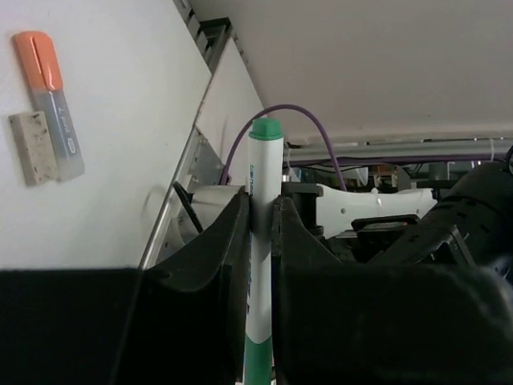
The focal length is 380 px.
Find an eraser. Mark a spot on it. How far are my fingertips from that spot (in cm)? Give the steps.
Where the fingertips would meet: pixel (259, 203), depth ≈ 14.9 cm
Eraser: pixel (31, 132), depth ≈ 27.6 cm
Forward = object depth − fingertip depth = 27.6 − 14.9 = 12.7 cm
Right of the fingertips ≈ -17.6 cm
Down from the fingertips ≈ -3.6 cm
Distance = √(forward² + right² + down²) = √(12.7² + (-17.6)² + (-3.6)²) = 22.0 cm
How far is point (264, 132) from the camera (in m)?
0.14
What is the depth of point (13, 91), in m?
0.27
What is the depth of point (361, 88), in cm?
69.0
